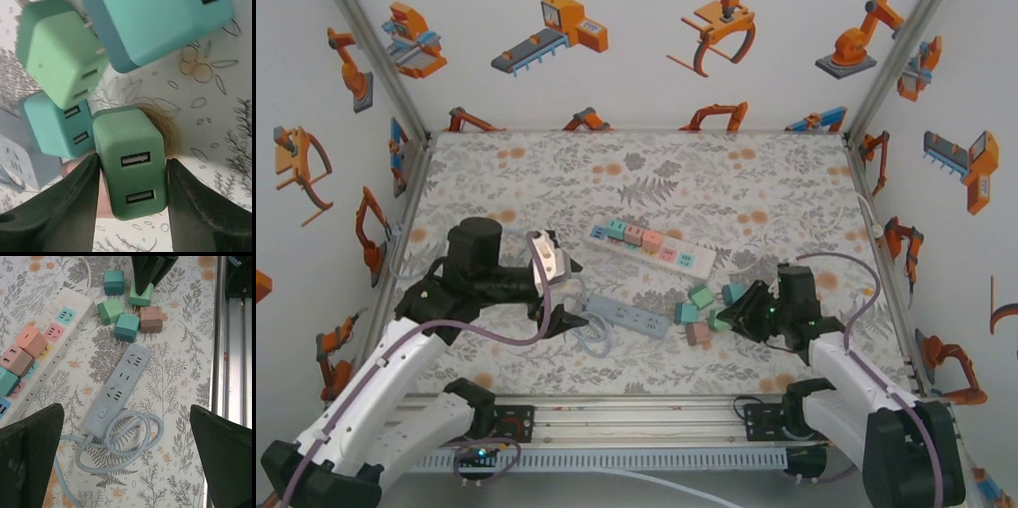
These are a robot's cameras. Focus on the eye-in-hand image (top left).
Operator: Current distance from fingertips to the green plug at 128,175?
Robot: 1.4 cm
